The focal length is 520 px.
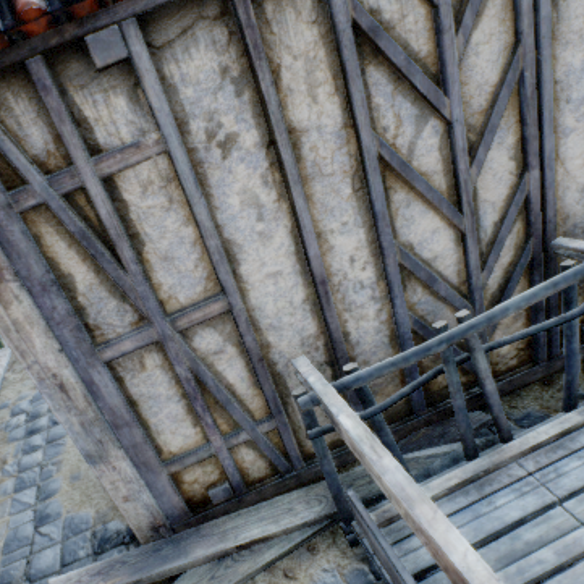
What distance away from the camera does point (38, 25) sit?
6.28ft

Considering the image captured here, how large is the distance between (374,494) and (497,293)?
143cm

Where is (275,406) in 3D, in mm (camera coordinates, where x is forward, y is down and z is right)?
(3104, 703, -114)

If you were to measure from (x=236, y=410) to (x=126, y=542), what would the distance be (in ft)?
4.40

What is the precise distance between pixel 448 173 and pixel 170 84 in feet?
5.00

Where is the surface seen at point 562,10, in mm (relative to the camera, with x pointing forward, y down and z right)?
(2780, -1345, 1273)

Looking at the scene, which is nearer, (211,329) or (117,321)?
(117,321)

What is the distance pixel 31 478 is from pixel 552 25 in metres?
4.78

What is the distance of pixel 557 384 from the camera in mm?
3688

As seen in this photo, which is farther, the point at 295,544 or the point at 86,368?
the point at 295,544

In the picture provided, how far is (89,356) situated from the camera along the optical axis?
8.46 ft

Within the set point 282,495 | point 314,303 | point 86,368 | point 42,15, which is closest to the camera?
point 42,15

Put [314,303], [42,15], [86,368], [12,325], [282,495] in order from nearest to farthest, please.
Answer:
1. [42,15]
2. [12,325]
3. [86,368]
4. [314,303]
5. [282,495]

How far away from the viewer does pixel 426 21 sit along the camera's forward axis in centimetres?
257

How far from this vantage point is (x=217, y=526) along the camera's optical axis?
3.19 metres

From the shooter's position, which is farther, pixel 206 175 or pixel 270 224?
pixel 270 224

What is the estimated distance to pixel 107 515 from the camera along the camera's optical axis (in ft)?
11.8

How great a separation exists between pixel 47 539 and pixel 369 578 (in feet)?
7.75

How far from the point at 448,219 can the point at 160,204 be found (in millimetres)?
1570

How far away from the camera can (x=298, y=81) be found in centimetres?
246

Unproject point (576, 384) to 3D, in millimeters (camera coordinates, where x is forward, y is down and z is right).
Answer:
(3226, 552, 1625)

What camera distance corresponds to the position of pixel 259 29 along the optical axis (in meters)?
2.32

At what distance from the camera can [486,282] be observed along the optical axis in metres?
3.26
